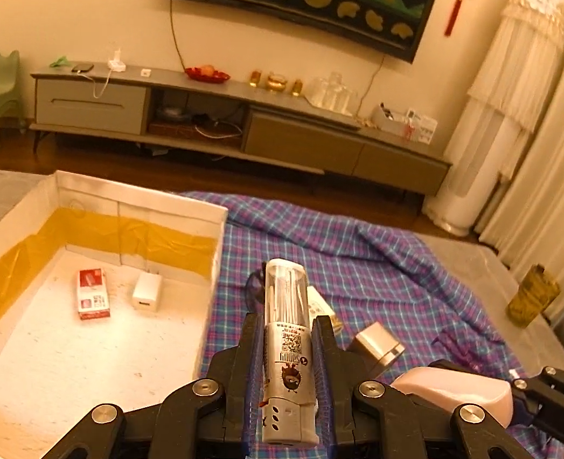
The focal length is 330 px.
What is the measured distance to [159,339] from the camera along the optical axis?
32.6 centimetres

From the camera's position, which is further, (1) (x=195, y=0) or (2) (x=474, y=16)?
(2) (x=474, y=16)

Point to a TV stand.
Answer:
(236, 118)

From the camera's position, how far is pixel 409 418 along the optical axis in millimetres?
64

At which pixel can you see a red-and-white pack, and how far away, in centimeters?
[93,295], 32.5 centimeters

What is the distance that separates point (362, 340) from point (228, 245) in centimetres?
24.4

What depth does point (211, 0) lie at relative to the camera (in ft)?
4.206

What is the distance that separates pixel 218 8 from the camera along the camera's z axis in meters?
1.388

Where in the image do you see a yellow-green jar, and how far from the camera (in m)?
(532, 295), 0.501 m

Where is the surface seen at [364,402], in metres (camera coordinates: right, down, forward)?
(0.020, 0.041, 0.070)

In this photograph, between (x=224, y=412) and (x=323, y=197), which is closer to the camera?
(x=224, y=412)

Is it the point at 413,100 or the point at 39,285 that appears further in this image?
the point at 413,100

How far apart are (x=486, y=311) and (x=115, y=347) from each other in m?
0.618

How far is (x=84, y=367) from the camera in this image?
26.7cm

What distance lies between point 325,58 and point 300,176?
682mm

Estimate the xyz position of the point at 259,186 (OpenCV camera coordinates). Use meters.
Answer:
(-0.113, -0.212, 1.649)

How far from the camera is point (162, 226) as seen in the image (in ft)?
1.183

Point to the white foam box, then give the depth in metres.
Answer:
[139,205], 0.340 metres

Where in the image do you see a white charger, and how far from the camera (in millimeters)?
(147, 292), 349 millimeters

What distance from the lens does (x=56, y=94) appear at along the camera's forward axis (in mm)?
1193

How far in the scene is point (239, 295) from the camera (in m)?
0.418

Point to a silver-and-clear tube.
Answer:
(288, 350)

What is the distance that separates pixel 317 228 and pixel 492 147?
1.561 metres
